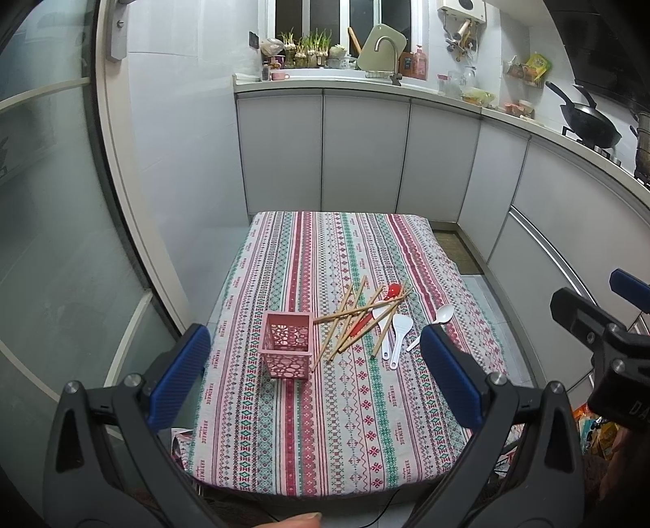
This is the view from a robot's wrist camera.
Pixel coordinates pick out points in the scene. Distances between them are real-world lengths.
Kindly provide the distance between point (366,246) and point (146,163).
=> approximately 60.6 centimetres
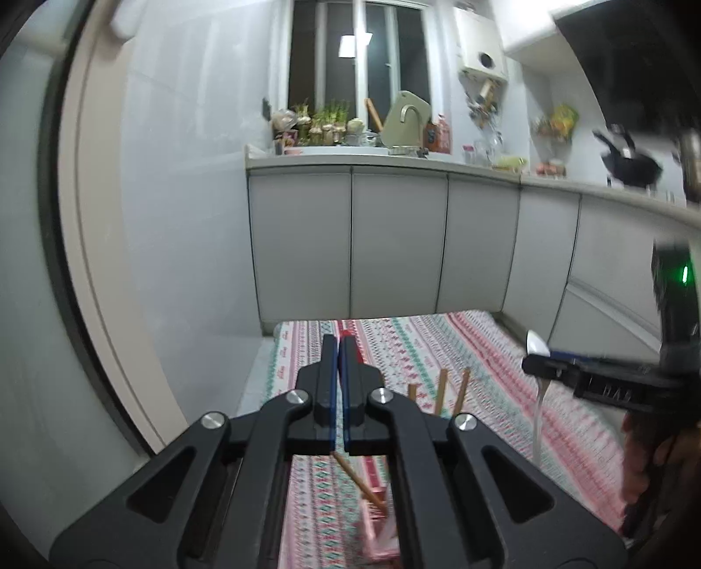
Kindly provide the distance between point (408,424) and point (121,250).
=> approximately 26.0 centimetres
